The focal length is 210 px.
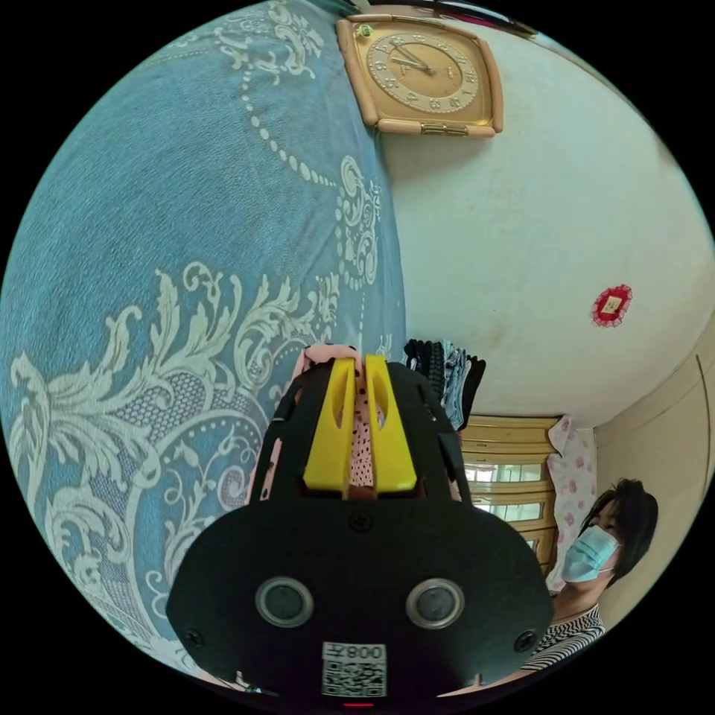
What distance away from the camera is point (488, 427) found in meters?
2.110

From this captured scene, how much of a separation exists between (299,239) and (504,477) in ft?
8.923

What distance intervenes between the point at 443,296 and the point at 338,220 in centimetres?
86.4

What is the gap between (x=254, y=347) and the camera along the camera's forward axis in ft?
0.553

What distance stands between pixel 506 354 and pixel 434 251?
953 mm

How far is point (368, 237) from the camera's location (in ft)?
1.438

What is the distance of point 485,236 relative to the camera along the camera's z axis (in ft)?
2.220

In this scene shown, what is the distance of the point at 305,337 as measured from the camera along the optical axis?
0.817ft

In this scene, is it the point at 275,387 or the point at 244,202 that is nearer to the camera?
the point at 244,202

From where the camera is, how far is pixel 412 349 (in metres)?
1.267

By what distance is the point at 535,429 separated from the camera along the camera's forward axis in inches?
74.72

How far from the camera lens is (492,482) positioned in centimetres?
181.3

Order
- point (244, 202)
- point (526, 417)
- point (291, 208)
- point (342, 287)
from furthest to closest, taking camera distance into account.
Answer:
point (526, 417)
point (342, 287)
point (291, 208)
point (244, 202)

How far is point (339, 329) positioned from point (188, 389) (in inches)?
10.33

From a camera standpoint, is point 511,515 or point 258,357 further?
point 511,515

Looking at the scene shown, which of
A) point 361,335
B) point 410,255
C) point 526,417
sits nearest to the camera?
point 361,335

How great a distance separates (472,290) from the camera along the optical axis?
0.932m

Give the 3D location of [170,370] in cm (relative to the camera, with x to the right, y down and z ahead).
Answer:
(-11.4, 0.4, 9.6)

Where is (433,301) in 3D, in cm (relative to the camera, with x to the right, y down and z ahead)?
(39.6, -33.5, 105.3)

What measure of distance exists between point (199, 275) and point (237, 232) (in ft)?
0.167

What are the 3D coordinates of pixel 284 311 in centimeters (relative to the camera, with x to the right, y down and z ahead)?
(-7.7, -5.4, 20.5)

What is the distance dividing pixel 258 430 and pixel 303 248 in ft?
0.669
